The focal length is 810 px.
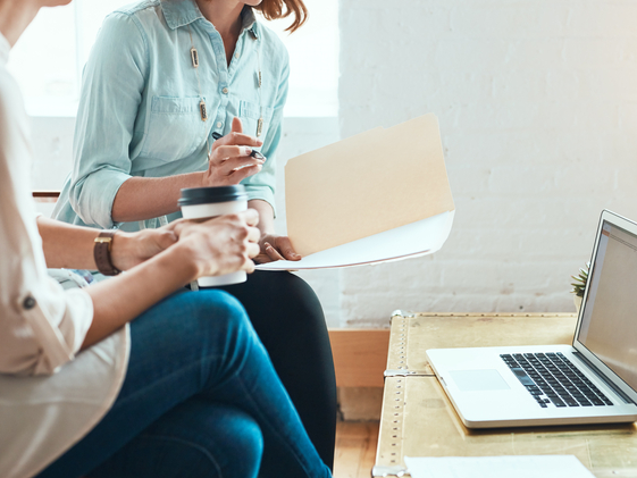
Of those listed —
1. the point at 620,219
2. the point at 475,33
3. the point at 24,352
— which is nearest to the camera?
the point at 24,352

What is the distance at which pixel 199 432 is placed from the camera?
0.99m

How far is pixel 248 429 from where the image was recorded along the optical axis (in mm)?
1032

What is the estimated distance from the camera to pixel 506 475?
1.01m

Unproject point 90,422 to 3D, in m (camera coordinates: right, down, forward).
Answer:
(-0.24, 0.19, 0.88)

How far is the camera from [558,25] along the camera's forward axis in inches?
85.8

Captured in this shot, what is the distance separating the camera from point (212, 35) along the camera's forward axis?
5.23ft

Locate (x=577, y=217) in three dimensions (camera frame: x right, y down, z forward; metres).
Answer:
(0.75, -0.06, 2.27)

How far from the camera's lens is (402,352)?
62.0 inches

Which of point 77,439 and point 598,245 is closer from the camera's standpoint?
point 77,439

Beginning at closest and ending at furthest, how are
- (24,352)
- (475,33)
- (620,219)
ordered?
(24,352), (620,219), (475,33)

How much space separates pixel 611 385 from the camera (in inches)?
50.1

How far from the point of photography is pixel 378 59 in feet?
7.38

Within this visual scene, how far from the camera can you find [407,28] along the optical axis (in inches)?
87.6

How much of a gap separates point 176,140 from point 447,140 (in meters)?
0.97

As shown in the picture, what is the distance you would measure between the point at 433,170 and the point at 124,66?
1.95 feet

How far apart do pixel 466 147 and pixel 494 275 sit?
15.3 inches

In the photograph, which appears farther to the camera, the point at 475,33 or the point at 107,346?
the point at 475,33

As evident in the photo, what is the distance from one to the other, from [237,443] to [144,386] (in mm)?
146

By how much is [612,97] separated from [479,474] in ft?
4.94

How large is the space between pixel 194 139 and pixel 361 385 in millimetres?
1063

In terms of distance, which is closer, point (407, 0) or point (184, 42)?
point (184, 42)

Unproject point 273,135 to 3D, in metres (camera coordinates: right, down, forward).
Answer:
(-0.10, -0.23, 1.75)
